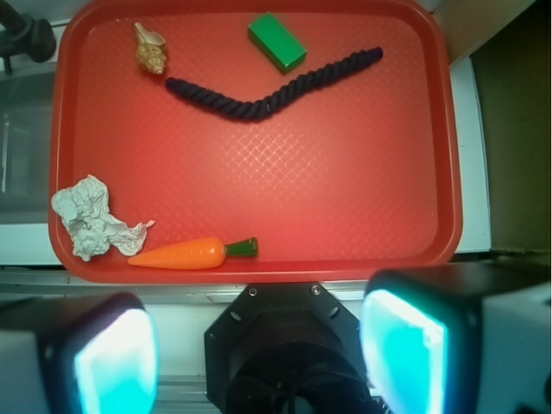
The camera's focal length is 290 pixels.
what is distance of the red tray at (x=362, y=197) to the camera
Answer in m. roughly 0.286 m
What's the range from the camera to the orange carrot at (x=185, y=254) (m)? roughly 0.262 m
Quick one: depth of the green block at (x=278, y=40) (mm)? roughly 278 mm
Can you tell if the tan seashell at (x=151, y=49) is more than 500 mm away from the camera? no
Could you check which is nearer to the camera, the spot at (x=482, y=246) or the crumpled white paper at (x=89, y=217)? the crumpled white paper at (x=89, y=217)
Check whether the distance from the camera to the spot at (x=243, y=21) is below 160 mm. no
